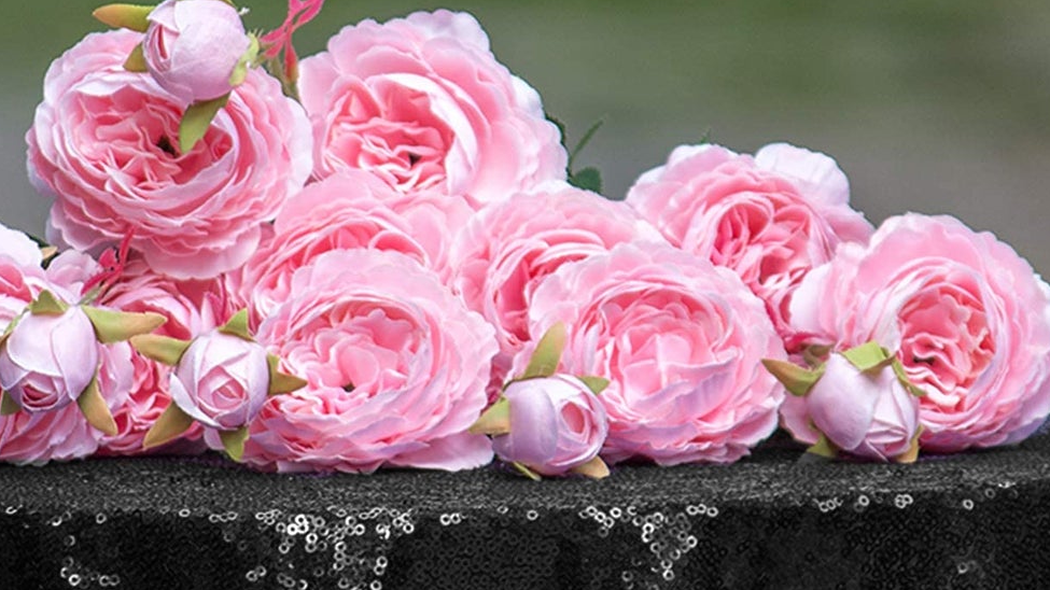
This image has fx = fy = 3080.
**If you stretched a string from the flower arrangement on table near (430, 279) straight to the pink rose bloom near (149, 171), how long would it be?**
0.112 m

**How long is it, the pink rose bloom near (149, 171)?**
Estimated 0.096 m.

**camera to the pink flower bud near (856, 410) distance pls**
It's 1.081 m away.

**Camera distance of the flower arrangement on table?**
About 1.060 m.

